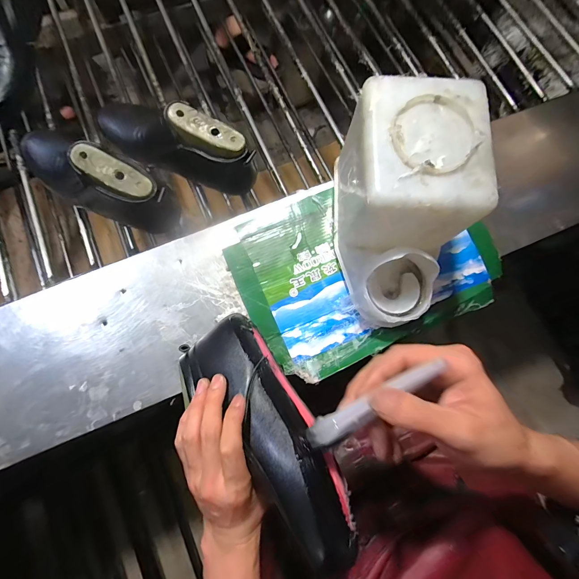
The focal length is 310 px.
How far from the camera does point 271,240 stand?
1.486 ft

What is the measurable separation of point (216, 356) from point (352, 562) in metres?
0.286

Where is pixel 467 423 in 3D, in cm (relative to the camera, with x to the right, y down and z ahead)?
(12.2, 9.2, 21.2)

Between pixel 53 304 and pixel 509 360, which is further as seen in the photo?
pixel 509 360

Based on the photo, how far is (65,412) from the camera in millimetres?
412

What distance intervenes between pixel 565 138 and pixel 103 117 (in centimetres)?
110.1

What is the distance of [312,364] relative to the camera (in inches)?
16.20

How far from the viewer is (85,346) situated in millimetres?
430

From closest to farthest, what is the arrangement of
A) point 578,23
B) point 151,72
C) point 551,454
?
point 551,454 < point 151,72 < point 578,23

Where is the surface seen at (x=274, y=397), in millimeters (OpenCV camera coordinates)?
(-14, 108, 309)

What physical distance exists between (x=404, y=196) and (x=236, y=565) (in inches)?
15.80

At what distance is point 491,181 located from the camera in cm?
29.6

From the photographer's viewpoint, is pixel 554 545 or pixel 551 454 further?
pixel 554 545

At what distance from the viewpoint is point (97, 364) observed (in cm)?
42.3

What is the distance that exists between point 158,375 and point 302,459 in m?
0.250

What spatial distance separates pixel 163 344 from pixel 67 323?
0.464 feet

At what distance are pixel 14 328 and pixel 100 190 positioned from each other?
0.232m

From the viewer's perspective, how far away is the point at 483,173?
298mm

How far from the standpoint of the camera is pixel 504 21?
0.760 metres

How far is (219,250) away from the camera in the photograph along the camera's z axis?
0.453 meters

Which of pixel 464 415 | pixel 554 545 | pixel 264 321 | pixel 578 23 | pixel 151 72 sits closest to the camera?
pixel 464 415

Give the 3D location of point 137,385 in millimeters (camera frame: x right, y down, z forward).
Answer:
(-206, 130, 418)

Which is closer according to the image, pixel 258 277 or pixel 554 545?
pixel 554 545
